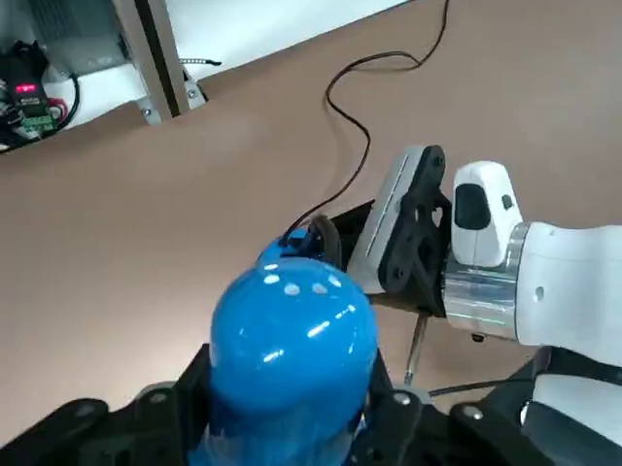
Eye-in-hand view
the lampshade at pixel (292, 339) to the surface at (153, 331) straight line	34.2 centimetres
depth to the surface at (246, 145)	47.6 centimetres
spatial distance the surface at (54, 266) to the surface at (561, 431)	48.8 centimetres
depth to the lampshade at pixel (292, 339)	11.8 centimetres
